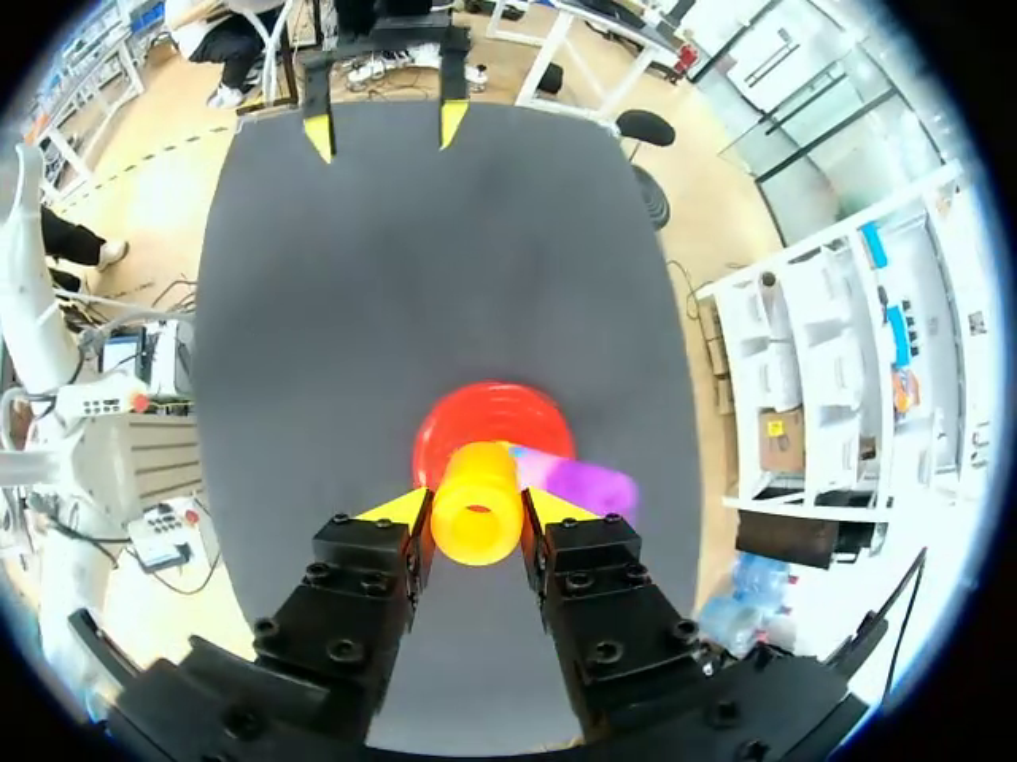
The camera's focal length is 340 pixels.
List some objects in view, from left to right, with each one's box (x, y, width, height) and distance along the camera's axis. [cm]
- red plate: [413, 381, 162, 108]; 34.7 cm
- purple plastic object: [510, 446, 129, 79]; 16.1 cm
- black stool: [617, 110, 58, 120]; 82.6 cm
- brown box: [699, 302, 24, 41]; 140.0 cm
- brown box: [707, 337, 22, 39]; 137.5 cm
- brown box: [715, 378, 19, 36]; 133.7 cm

